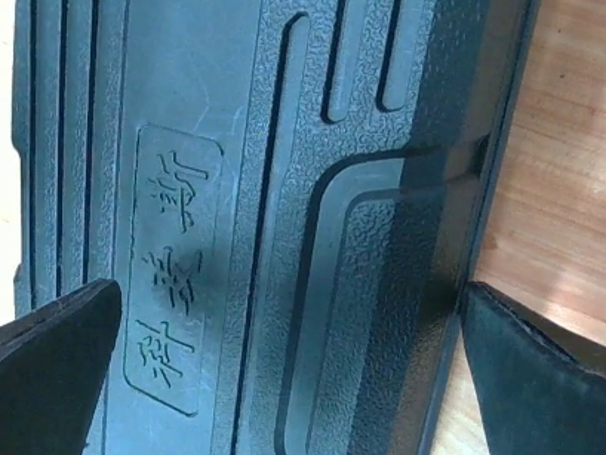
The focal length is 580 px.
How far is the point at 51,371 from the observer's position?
114 millimetres

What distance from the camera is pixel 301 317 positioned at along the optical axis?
0.456ft

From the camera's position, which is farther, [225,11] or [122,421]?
[122,421]

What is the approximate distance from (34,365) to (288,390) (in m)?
0.06

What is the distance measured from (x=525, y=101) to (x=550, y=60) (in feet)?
0.04

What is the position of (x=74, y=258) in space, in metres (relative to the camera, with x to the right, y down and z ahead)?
(-0.068, 0.009, 0.174)

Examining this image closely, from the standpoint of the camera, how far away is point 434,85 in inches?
4.45

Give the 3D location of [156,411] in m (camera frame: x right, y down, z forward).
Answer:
(-0.043, 0.054, 0.170)

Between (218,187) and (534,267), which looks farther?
(534,267)

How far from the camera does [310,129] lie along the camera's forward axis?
12.7cm

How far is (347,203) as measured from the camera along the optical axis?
0.415 feet

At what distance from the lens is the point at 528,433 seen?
10.5cm

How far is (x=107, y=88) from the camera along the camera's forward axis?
15.4 cm

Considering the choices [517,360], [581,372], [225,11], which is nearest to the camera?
[581,372]

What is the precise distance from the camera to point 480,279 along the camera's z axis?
183mm

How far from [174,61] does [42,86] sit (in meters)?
0.05

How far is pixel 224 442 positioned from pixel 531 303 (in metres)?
0.10
